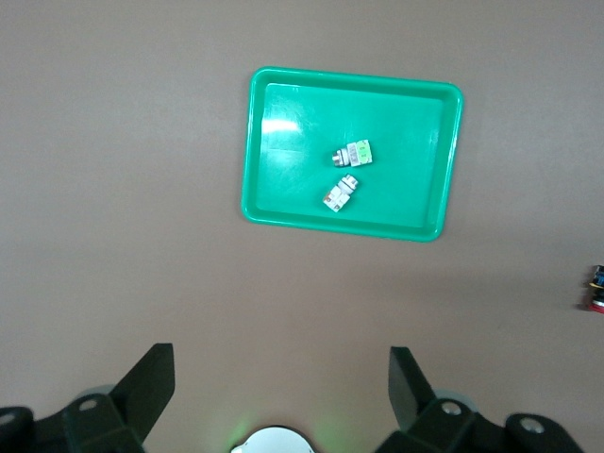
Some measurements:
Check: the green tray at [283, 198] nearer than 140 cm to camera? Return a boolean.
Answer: true
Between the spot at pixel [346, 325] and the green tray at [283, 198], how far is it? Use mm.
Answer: 257 mm
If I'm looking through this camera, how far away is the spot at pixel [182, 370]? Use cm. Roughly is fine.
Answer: 71 cm
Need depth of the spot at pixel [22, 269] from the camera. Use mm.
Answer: 691 mm
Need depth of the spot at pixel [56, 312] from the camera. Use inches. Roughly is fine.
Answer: 28 in
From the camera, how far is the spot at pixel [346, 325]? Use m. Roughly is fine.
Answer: 0.67 m
